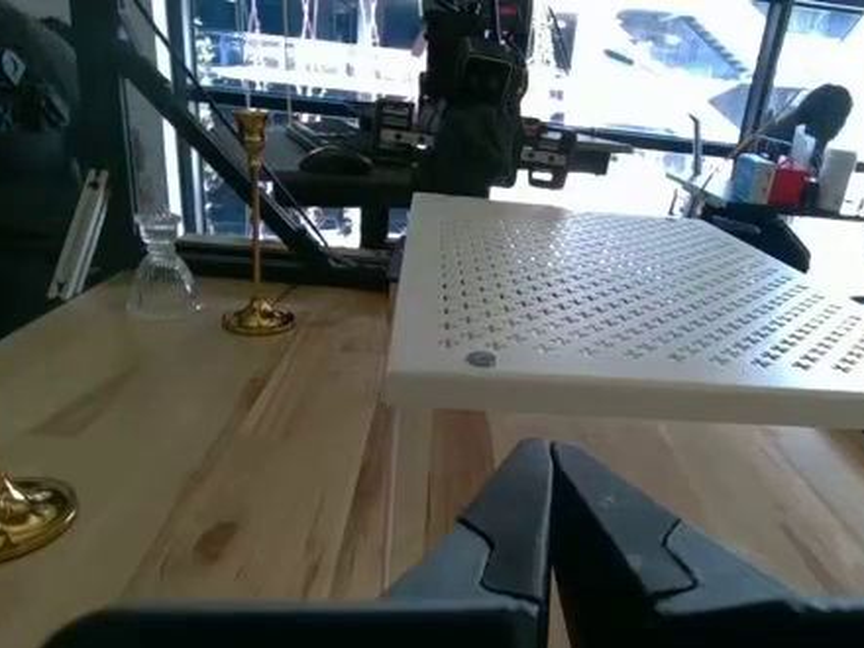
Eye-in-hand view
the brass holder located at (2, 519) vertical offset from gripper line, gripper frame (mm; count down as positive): 133
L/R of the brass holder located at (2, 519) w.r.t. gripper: left
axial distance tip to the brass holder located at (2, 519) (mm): 169
